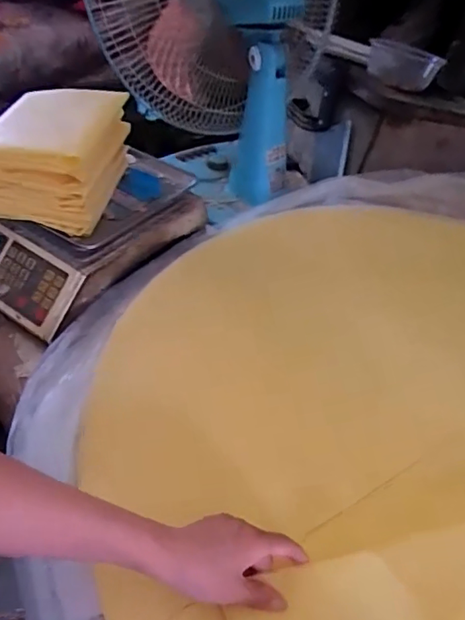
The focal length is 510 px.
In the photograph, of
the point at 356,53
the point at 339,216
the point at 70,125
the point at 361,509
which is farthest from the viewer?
the point at 356,53

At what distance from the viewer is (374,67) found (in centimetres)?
104.7

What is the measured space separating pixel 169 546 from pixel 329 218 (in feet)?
1.906

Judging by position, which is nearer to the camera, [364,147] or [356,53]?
[364,147]

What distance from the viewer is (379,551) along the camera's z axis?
456 mm

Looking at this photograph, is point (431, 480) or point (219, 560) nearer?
point (219, 560)

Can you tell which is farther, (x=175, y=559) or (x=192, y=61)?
(x=192, y=61)

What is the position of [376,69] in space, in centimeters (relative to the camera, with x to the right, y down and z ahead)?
(27.5, -45.9, 104.5)

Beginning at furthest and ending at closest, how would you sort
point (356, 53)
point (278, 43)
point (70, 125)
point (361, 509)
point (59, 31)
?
1. point (59, 31)
2. point (356, 53)
3. point (278, 43)
4. point (70, 125)
5. point (361, 509)

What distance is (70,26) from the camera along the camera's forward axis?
4.928 ft

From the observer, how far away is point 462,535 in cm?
48.0

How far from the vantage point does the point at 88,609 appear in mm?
431

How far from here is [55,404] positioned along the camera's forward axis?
21.54 inches

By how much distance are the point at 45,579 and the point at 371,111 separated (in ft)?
2.668

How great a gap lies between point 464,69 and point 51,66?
40.44 inches

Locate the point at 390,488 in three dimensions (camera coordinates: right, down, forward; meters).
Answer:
(0.167, 0.190, 0.529)

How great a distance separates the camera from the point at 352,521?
1.593ft

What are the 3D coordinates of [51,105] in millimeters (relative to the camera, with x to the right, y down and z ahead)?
(-228, -253, 659)

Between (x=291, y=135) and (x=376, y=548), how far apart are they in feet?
2.791

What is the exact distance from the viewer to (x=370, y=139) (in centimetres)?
89.0

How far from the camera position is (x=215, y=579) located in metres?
0.381

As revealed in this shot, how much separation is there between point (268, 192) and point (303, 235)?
4.14 inches

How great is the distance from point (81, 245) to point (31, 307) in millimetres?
100
